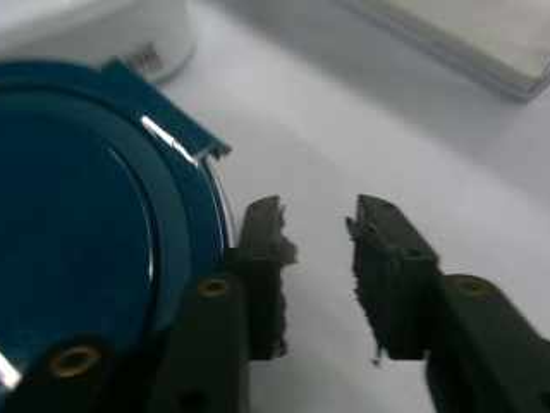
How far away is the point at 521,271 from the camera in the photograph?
158 millimetres

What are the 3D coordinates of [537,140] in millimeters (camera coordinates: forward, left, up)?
(175, -126, 32)

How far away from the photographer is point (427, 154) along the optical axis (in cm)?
17.8

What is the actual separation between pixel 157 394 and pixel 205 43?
0.650 ft

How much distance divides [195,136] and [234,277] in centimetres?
5.7

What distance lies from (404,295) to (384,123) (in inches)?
5.02

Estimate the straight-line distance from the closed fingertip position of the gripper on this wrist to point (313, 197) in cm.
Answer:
6.6

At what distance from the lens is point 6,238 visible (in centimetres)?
11.2

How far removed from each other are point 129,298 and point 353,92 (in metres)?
0.148

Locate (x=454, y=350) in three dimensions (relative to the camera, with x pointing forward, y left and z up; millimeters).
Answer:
(60, -29, -23)

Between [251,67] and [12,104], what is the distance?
11.4 centimetres

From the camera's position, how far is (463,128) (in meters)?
0.180

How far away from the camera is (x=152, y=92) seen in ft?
0.401

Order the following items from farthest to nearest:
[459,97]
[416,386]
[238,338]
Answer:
[459,97] > [416,386] > [238,338]

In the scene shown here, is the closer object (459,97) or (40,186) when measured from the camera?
(40,186)

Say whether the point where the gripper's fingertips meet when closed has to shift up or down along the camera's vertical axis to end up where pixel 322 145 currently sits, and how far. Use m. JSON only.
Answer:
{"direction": "up", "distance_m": 0.037}

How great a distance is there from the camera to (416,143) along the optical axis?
180 mm

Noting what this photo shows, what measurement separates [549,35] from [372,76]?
0.276ft

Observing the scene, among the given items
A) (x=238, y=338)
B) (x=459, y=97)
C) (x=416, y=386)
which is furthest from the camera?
(x=459, y=97)

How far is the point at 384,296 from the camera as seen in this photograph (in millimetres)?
80

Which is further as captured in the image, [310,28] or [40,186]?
[310,28]

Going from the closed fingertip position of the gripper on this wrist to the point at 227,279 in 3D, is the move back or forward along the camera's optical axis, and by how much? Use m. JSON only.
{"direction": "back", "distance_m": 0.039}

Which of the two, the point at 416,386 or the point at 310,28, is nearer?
the point at 416,386

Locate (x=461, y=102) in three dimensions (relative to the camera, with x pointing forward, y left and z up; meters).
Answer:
(0.184, -0.094, 0.052)

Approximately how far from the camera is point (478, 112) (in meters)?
0.181

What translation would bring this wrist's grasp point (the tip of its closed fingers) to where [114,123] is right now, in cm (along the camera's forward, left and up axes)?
(0.8, 6.3, 3.3)

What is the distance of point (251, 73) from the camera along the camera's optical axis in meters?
0.200
